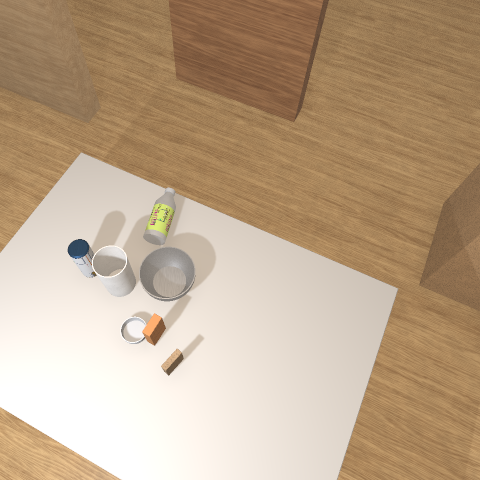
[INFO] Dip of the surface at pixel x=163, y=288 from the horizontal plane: 1 degree
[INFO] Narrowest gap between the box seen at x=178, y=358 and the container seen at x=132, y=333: 4 inches
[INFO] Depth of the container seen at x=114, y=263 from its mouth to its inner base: 5 inches
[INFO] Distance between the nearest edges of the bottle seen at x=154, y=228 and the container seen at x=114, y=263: 4 inches
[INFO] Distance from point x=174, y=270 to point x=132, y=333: 8 inches
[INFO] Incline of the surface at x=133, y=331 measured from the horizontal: 0 degrees
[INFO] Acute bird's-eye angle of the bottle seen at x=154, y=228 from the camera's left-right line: 78 degrees
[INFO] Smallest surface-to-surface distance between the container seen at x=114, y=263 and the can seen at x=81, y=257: 1 inch
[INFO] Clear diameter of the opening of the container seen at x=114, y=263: 3 inches
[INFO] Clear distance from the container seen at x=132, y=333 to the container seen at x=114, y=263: 3 inches
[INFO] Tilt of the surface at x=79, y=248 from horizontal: 1 degree
